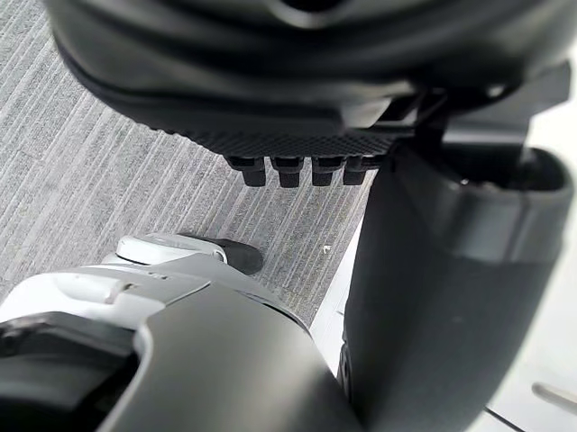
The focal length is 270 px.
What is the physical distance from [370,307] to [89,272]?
91mm

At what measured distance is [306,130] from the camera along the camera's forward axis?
62 millimetres

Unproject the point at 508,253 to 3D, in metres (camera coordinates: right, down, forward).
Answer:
(0.033, 0.004, 0.043)

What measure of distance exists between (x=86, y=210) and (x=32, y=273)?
16.1 cm

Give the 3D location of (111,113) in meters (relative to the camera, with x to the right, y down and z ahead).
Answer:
(-0.396, -0.240, 0.556)

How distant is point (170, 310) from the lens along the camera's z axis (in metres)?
0.069

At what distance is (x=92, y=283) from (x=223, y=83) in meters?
0.071

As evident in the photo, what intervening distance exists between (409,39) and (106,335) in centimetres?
8.4

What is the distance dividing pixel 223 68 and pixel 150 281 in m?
0.069

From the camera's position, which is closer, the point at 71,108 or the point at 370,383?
the point at 370,383

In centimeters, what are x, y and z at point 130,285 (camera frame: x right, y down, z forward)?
(-5.1, 1.7, 8.0)

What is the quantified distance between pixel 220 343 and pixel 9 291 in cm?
73.2

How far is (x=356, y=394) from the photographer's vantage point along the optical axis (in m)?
0.071

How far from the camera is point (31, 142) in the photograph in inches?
20.77

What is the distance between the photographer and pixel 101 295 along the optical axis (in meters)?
0.075

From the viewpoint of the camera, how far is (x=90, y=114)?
549 mm

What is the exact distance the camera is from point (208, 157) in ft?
1.927

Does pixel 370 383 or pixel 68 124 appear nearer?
pixel 370 383

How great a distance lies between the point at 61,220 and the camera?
0.537m

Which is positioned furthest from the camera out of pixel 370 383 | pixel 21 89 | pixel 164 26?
pixel 21 89

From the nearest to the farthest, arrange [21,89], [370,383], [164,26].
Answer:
[164,26] < [370,383] < [21,89]

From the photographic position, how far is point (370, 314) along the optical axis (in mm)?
65

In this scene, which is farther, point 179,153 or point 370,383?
point 179,153
